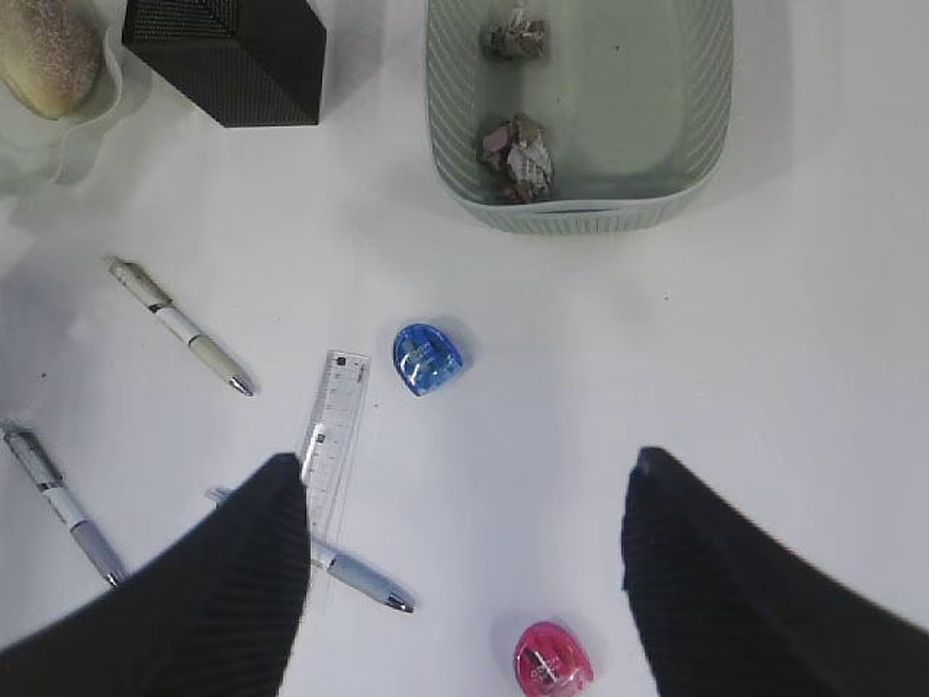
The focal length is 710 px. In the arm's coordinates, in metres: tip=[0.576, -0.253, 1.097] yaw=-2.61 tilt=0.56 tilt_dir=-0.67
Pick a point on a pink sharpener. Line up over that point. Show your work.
Pink sharpener: at (549, 659)
Spot straight below the gripper: (565, 406)
Gap right in the picture ~ -0.010 m
Gap up in the picture ~ -0.133 m
Picture right, in the arm's axes = (cos(yaw), sin(yaw)) = (cos(-2.61), sin(-2.61)) = (-0.862, -0.507)
Picture up, in the arm's axes = (-sin(yaw), cos(yaw)) = (0.507, -0.862)
Move = gap right * picture right + gap up * picture up = -0.010 * (-0.862, -0.507) + (-0.133) * (0.507, -0.862) = (-0.059, 0.120) m
New position = tip + move = (0.576, -0.253) + (-0.059, 0.120) = (0.517, -0.133) m
Distance to move = sqrt((-0.059)**2 + 0.120**2) = 0.134 m
Lined up before the move (within 0.02 m)? 0.134 >= 0.02, so no
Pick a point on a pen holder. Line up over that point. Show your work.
Pen holder: at (247, 58)
Spot straight below the gripper: (565, 406)
Gap right in the picture ~ -0.170 m
Gap up in the picture ~ 0.198 m
Picture right, in the arm's axes = (cos(yaw), sin(yaw)) = (cos(-2.61), sin(-2.61)) = (-0.862, -0.507)
Picture up, in the arm's axes = (-sin(yaw), cos(yaw)) = (0.507, -0.862)
Move = gap right * picture right + gap up * picture up = -0.170 * (-0.862, -0.507) + 0.198 * (0.507, -0.862) = (0.247, -0.084) m
New position = tip + move = (0.576, -0.253) + (0.247, -0.084) = (0.823, -0.337) m
Distance to move = sqrt(0.247**2 + (-0.084)**2) = 0.261 m
Lined up before the move (within 0.02 m)? 0.261 >= 0.02, so no
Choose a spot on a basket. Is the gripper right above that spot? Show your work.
Basket: at (627, 93)
Spot straight below the gripper: (565, 406)
Gap right in the picture ~ 0.041 m
Gap up in the picture ~ 0.194 m
Picture right, in the arm's axes = (cos(yaw), sin(yaw)) = (cos(-2.61), sin(-2.61)) = (-0.862, -0.507)
Picture up, in the arm's axes = (-sin(yaw), cos(yaw)) = (0.507, -0.862)
Move = gap right * picture right + gap up * picture up = 0.041 * (-0.862, -0.507) + 0.194 * (0.507, -0.862) = (0.063, -0.188) m
New position = tip + move = (0.576, -0.253) + (0.063, -0.188) = (0.639, -0.441) m
Distance to move = sqrt(0.063**2 + (-0.188)**2) = 0.198 m
Lined up (within 0.02 m)? 0.198 >= 0.02, so no
